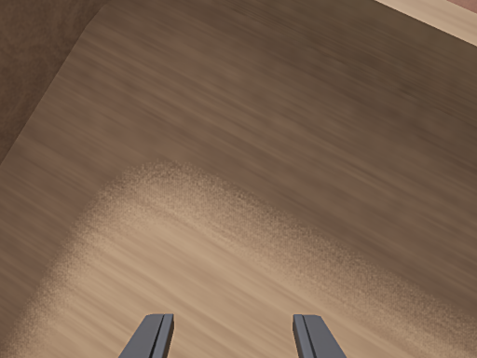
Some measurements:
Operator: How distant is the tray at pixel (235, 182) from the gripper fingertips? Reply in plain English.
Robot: approx 5.0 centimetres
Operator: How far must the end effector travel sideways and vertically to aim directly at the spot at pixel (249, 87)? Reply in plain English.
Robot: I'd say 0.5 centimetres right and 5.2 centimetres up.
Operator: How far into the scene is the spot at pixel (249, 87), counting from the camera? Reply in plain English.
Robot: Its depth is about 12.9 centimetres.
